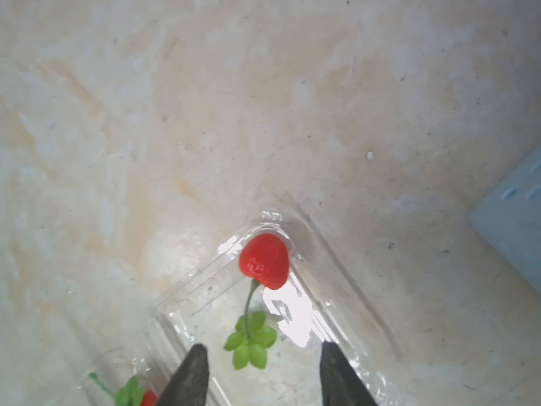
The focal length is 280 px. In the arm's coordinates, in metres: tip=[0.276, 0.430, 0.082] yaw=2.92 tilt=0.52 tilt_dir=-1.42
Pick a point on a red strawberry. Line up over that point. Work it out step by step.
Red strawberry: at (264, 263)
Where the gripper would land: (291, 283)
Offset right in the picture ≈ -0.011 m
Offset up in the picture ≈ 0.015 m
Picture right, in the arm's axes = (cos(yaw), sin(yaw)) = (cos(2.92), sin(2.92)) = (-0.976, 0.220)
Picture up, in the arm's axes = (-sin(yaw), cos(yaw)) = (-0.220, -0.976)
Move = offset right * picture right + offset up * picture up = -0.011 * (-0.976, 0.220) + 0.015 * (-0.220, -0.976) = (0.007, -0.017) m
Target = tip + move = (0.276, 0.430) + (0.007, -0.017) = (0.283, 0.413) m
Length of the move = sqrt(0.007^2 + (-0.017)^2) = 0.018 m
Already lined up (within 0.02 m)? 0.018 < 0.02, so yes
